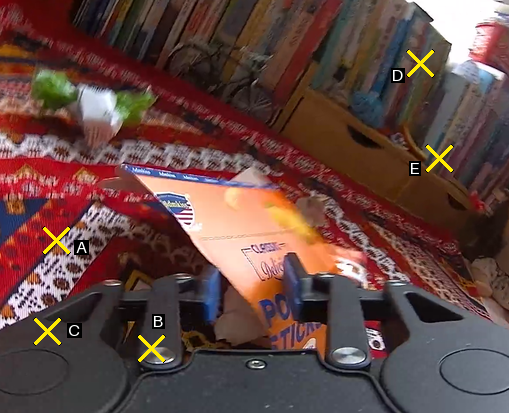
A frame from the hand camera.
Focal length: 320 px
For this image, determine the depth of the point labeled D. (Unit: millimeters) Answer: roughly 456 mm
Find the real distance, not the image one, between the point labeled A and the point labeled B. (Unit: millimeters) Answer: roughly 139 mm
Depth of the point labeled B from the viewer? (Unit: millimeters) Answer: roughly 65 mm
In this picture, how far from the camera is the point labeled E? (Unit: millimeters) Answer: roughly 489 mm
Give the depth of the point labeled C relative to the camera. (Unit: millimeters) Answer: roughly 63 mm
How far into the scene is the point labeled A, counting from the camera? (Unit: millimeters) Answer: roughly 166 mm
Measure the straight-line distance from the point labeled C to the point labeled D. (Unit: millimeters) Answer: roughly 579 mm
